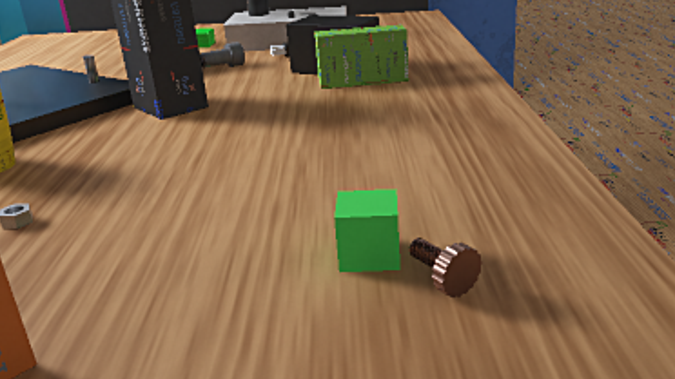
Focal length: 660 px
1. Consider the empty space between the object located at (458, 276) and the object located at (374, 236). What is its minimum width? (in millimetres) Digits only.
5
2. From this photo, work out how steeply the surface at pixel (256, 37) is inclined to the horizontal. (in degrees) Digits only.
90
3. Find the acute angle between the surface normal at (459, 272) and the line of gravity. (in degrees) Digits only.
90
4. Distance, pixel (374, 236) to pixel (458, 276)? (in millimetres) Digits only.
46
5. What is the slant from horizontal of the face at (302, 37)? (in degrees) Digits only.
90
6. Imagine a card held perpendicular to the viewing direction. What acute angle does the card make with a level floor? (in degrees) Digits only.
66
